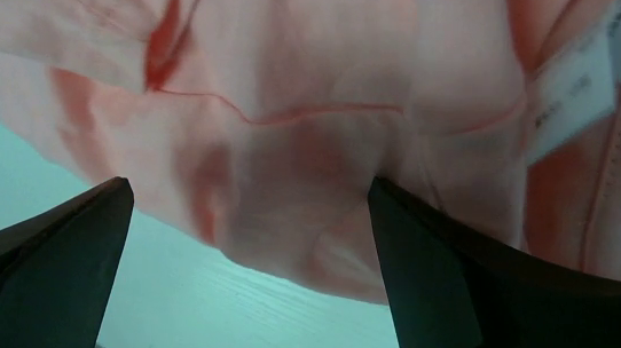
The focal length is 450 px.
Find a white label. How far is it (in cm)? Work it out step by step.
Location: (568, 92)
Endpoints: (561, 53), (614, 108)
Size in the image = √((614 - 561)² + (108 - 53)²) = 76 px
Physical size ≈ 1.6 cm
Distance = focal length · physical size / size in the image = 450 · 1.6 / 76 = 9.5 cm
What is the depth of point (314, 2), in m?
0.130
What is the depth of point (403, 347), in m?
0.117
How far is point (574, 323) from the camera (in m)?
0.052
